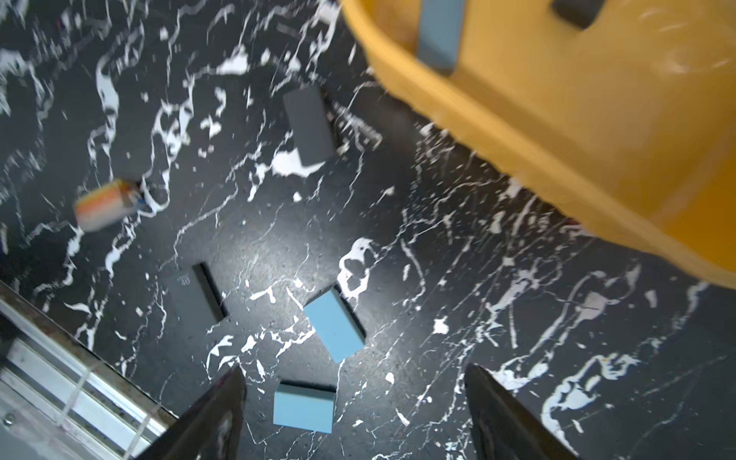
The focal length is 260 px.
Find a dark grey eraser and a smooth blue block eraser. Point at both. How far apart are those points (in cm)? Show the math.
Dark grey eraser: at (303, 101), depth: about 16.5 cm
Smooth blue block eraser: at (341, 336), depth: about 17.7 cm
Offset in the image plane: about 14.7 cm
Depth offset = 17.7 - 16.5 = 1.2 cm
Total distance = sqrt(offset in the image plane^2 + depth offset^2) = sqrt(14.7^2 + 1.2^2) = 14.7 cm
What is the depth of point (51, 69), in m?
0.19
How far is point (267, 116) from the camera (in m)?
0.18
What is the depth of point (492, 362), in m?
0.18
